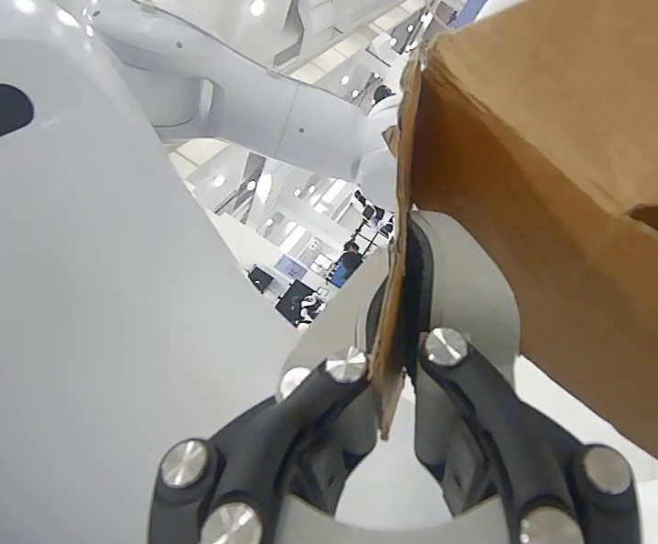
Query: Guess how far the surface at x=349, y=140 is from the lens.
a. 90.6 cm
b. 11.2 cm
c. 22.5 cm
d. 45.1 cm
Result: d. 45.1 cm
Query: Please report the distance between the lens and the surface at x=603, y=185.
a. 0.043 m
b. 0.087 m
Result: b. 0.087 m
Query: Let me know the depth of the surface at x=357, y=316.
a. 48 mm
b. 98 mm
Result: b. 98 mm
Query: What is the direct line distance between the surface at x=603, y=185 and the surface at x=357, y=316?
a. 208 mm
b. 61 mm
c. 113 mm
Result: b. 61 mm
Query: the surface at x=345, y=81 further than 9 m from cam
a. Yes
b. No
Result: b. No
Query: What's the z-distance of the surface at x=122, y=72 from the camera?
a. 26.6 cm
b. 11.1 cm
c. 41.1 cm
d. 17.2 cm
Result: c. 41.1 cm
